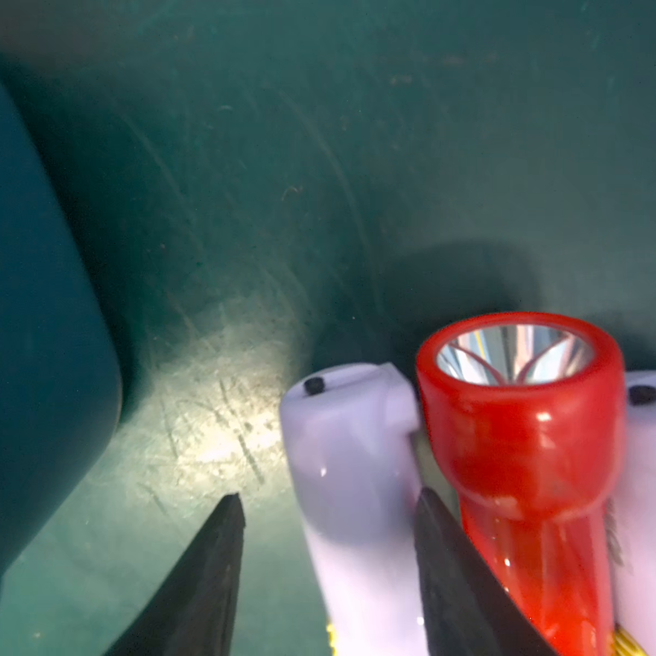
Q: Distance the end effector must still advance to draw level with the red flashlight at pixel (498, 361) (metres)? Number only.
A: 0.022
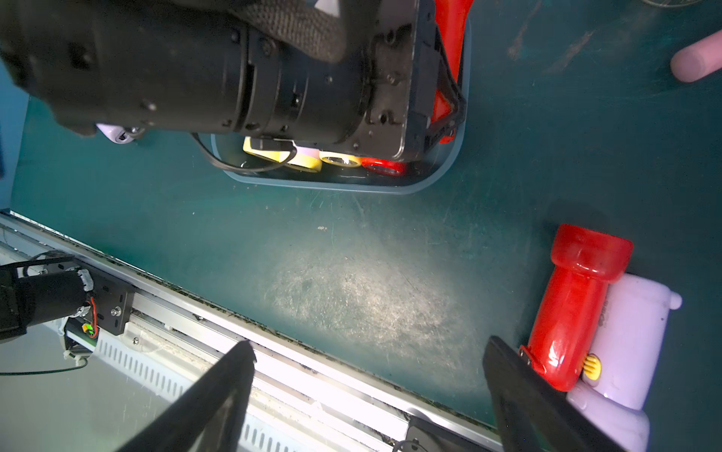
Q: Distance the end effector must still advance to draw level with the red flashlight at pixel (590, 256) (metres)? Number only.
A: 0.098
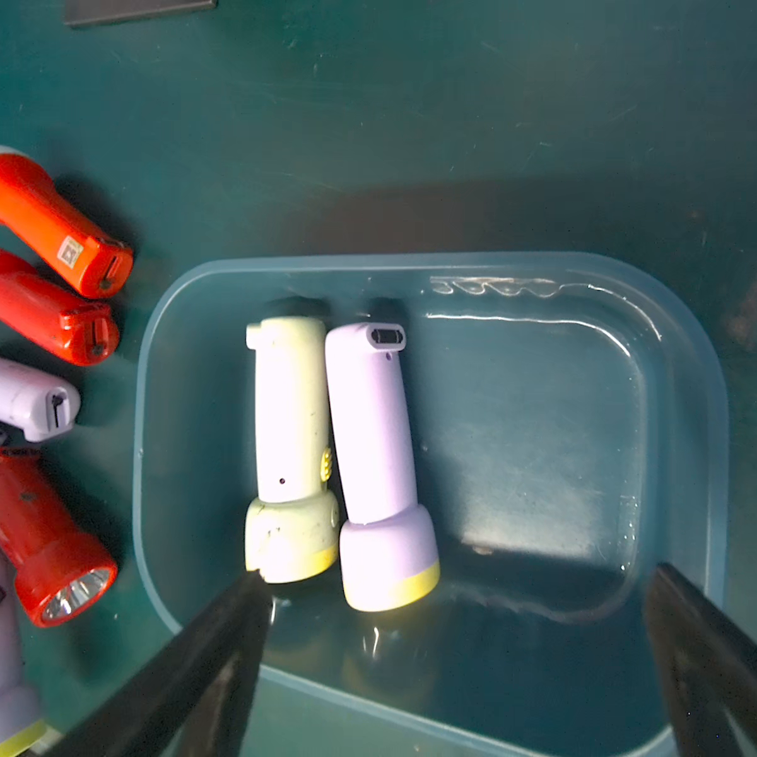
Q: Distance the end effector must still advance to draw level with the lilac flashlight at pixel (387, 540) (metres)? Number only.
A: 0.072
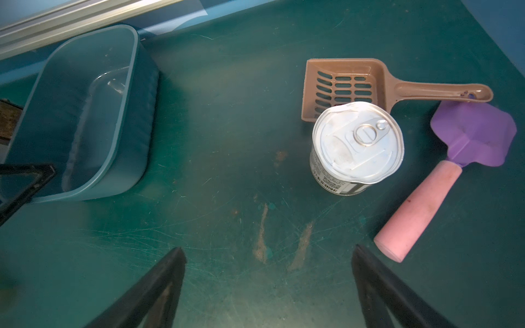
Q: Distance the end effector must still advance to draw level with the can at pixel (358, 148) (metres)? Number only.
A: 0.091
